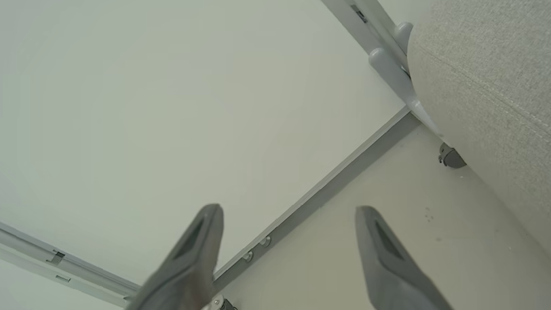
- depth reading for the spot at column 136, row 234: 0.93 m
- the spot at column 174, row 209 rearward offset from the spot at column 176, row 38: 0.20 m
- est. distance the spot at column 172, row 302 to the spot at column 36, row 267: 1.00 m
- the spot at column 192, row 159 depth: 0.83 m
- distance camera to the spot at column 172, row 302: 0.07 m
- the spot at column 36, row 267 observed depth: 0.83 m
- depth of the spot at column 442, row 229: 0.61 m
